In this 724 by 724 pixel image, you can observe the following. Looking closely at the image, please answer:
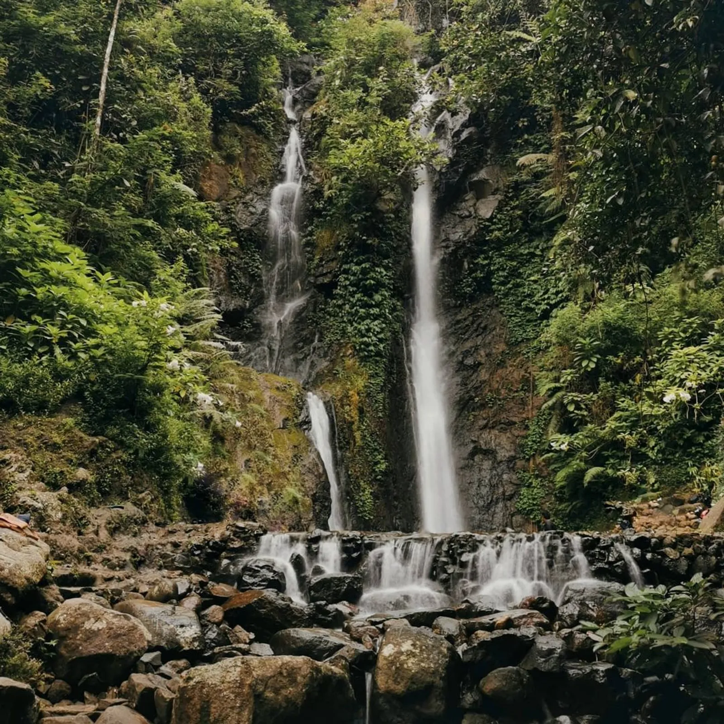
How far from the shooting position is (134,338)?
8750 millimetres

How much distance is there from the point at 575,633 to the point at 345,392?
9611mm

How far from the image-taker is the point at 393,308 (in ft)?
56.4

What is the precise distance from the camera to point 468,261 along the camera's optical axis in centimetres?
1850

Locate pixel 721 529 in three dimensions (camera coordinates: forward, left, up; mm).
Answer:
(8898, -5178, -2405)

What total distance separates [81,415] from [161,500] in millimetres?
1698

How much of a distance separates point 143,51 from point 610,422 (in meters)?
14.1

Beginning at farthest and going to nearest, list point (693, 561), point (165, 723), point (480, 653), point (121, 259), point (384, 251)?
1. point (384, 251)
2. point (121, 259)
3. point (693, 561)
4. point (480, 653)
5. point (165, 723)

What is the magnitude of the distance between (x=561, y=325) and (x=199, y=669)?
39.9ft

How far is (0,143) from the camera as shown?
1144 cm

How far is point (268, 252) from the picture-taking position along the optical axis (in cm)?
1798

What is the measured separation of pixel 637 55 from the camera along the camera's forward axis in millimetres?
4934

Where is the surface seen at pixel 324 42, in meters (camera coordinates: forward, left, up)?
(25.95, 1.59, 13.39)

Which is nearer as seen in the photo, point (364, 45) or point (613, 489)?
point (613, 489)

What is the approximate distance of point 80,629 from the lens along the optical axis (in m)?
4.65

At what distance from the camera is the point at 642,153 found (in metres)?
5.62

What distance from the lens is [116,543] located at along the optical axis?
7.68m

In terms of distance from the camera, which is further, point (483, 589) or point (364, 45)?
point (364, 45)

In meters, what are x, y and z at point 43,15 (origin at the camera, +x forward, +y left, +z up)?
(13.88, 7.14, 7.77)

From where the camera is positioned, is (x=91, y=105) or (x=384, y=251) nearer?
(x=91, y=105)

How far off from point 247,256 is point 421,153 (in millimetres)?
5747

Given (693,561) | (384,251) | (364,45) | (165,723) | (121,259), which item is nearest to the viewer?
(165,723)

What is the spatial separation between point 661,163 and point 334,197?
43.1 feet
